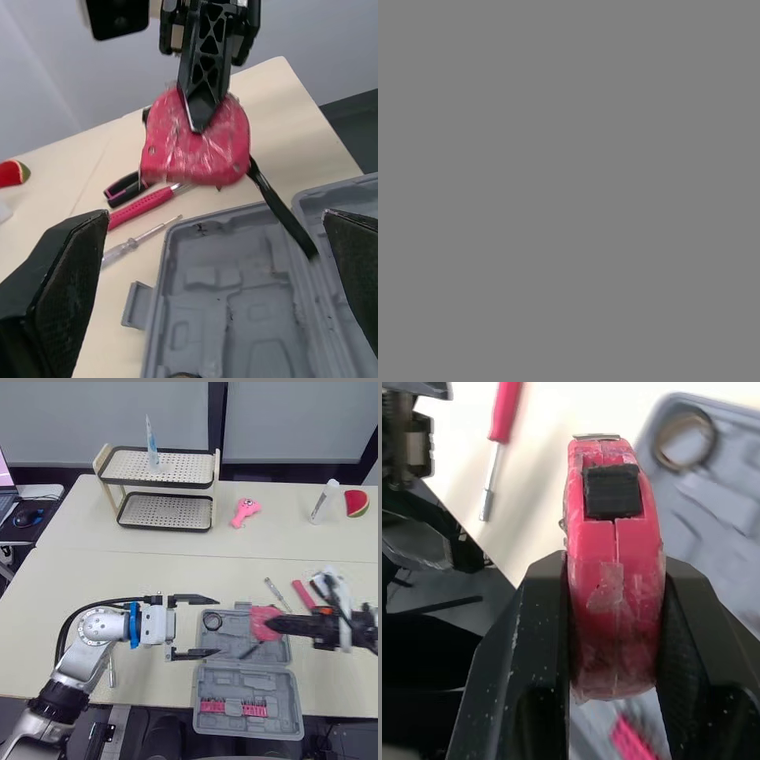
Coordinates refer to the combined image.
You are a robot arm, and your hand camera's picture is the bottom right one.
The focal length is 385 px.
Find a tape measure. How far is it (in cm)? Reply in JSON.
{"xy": [613, 575], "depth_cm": 7.0}
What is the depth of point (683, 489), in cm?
23.5
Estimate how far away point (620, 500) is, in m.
0.08
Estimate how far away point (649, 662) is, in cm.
7.6
